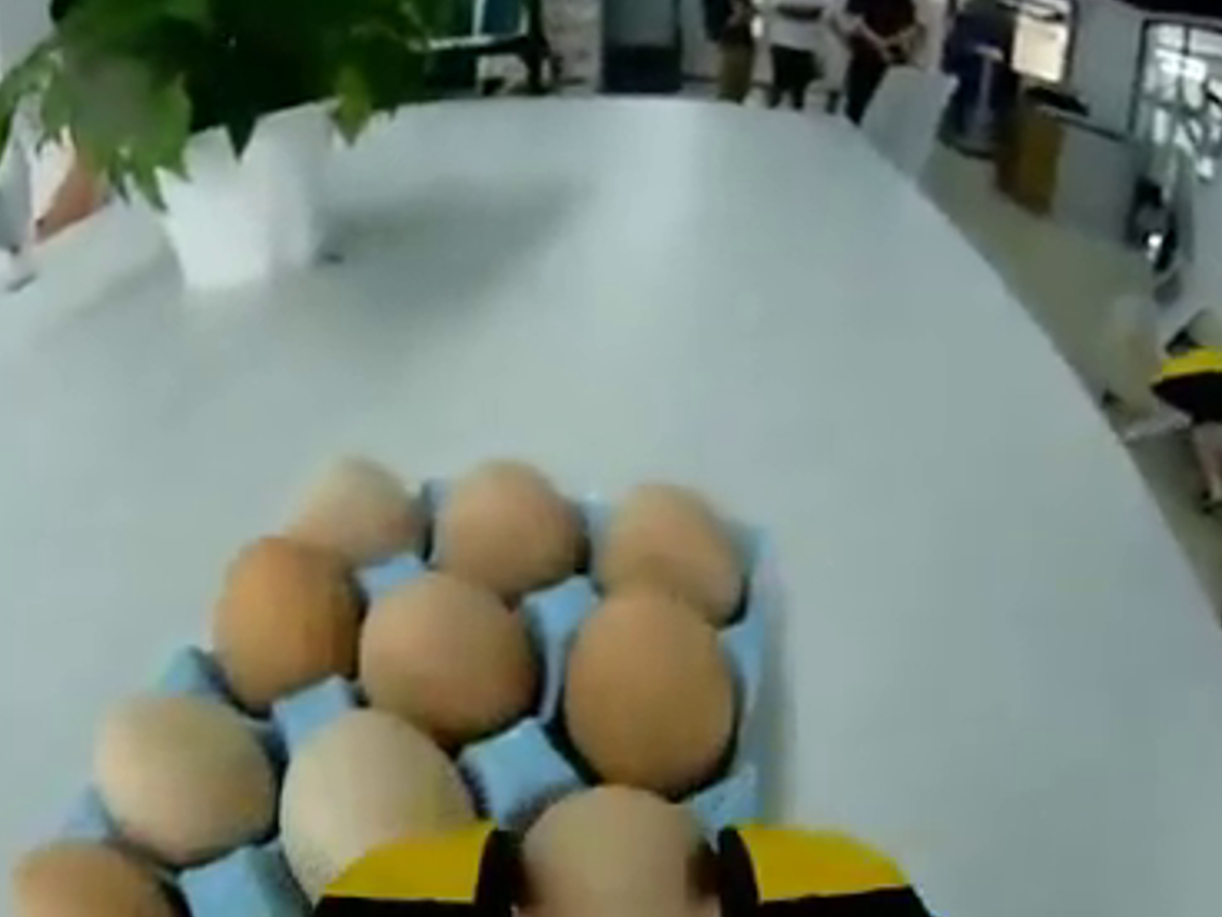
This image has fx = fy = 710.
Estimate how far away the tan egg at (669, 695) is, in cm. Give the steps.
True size: about 3.8 cm
Opposite edges: (565, 671), (733, 710)
Apparent size = sqrt((733 - 565)^2 + (710 - 671)^2) = 172 px
Depth = focal length * true size / apparent size = 710 * 3.8 / 172 = 15.7 cm
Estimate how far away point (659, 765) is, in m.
0.139
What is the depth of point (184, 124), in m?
0.313
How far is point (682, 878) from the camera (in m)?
0.101
